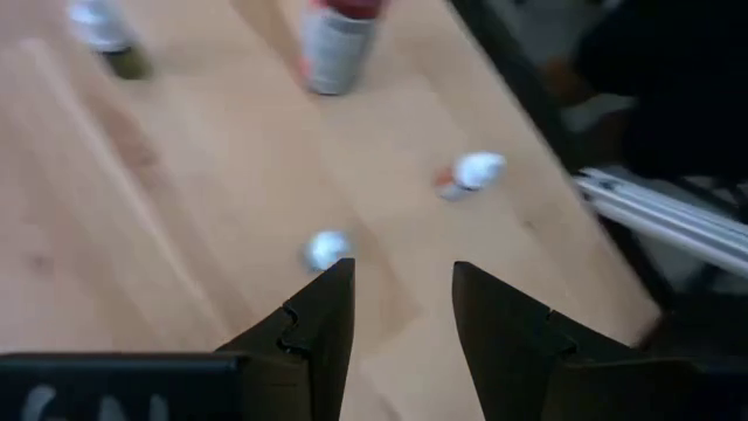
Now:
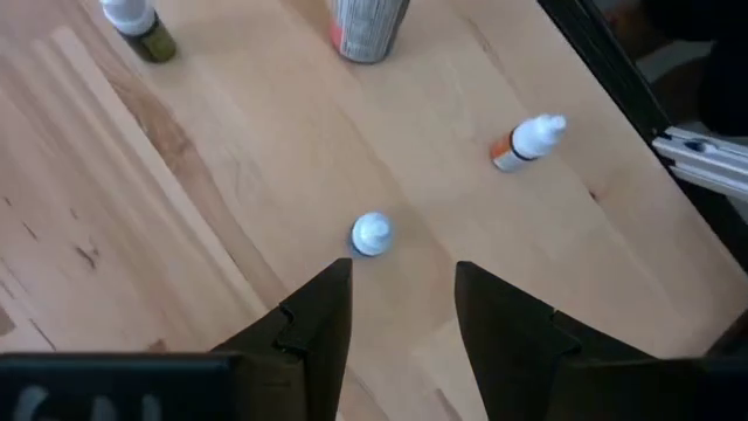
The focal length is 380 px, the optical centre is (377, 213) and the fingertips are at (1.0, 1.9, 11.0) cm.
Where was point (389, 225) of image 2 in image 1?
[346, 242]
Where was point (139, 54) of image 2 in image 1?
[111, 70]
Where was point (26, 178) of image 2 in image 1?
out of view
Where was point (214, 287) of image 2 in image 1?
[173, 297]
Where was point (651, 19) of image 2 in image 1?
[583, 72]
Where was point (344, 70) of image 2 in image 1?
[307, 100]
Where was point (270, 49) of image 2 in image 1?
[240, 75]
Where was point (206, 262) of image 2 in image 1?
[166, 272]
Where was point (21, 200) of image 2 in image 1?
out of view
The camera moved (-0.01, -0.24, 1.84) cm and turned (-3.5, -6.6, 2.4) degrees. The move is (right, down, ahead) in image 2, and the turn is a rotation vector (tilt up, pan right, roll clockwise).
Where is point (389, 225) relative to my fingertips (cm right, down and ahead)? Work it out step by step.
Same point in image 1: (346, 242)
Lens distortion: small
Without the rotation = (346, 242) rotated by (3.5, 6.6, -2.4) degrees = (391, 219)
Shift in y = 219 - 225 = -6 px, too small to triangulate
Depth by eye ≈ 15.8 cm
Right of the camera = (x - centre x) × depth / focal length = (389 - 377) × 15.8 / 380 = 0.5 cm
Down from the camera = (y - centre y) × depth / focal length = (225 - 213) × 15.8 / 380 = 0.5 cm
From the fingertips = (right, down, depth) - fingertips = (0.5, 0.5, 15.8) - (1.0, 1.9, 11.0) = (-0.5, -1.4, 4.8) cm
Between the fingers? no
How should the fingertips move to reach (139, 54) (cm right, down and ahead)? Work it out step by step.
Same point in image 1: (111, 70)
Lens distortion: small
Without the rotation = (111, 70) rotated by (3.5, 6.6, -2.4) degrees = (161, 64)
Shift in x = 161 - 139 = 22 px
Pixels from centre = 161 - 377 = -216 px
Depth = (focal length × move right - pixels from centre × move ahead) / shift = (380 × (-0.01) - (-216) × 1.84) / 22 = (-3.8 - (-397.44)) / 22 = 393.64 / 22 = 17.9 cm
Right of the camera = (x - centre x) × depth / focal length = (139 - 377) × 17.9 / 380 = -11.2 cm
Down from the camera = (y - centre y) × depth / focal length = (54 - 213) × 17.9 / 380 = -7.5 cm
From the fingertips = (right, down, depth) - fingertips = (-11.2, -7.5, 17.9) - (1.0, 1.9, 11.0) = (-12.2, -9.4, 6.9) cm
Between the fingers? no
